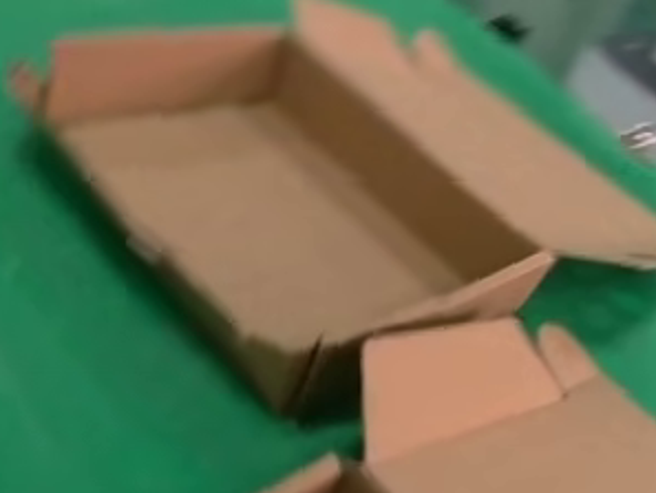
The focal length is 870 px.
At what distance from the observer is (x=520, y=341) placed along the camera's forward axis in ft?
1.454

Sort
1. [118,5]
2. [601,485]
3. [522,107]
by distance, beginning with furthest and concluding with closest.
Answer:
1. [522,107]
2. [118,5]
3. [601,485]

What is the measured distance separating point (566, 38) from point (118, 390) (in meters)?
3.214

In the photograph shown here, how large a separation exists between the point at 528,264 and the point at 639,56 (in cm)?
224.9

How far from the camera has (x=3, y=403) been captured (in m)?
0.347

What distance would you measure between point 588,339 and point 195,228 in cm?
24.1

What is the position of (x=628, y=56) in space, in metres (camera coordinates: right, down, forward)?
(0.842, -0.531, 2.475)

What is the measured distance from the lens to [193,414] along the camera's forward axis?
14.76 inches

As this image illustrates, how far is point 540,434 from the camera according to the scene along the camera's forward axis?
0.407 meters

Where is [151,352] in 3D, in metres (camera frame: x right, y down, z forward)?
(-0.081, 0.049, 0.395)

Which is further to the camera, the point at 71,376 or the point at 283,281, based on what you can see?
the point at 283,281

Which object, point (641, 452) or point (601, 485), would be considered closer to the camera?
point (601, 485)

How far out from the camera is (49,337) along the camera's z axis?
0.383 meters

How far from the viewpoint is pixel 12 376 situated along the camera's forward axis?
0.360 metres

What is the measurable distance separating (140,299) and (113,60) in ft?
0.544

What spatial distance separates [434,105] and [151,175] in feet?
0.772

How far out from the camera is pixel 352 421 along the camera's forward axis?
1.317ft

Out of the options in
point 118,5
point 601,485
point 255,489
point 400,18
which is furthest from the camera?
point 400,18

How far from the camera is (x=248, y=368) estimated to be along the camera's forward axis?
0.384m

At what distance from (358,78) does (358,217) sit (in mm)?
103

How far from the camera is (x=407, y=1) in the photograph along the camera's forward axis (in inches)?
33.81

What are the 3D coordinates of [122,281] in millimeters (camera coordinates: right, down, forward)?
(-102, 18, 427)
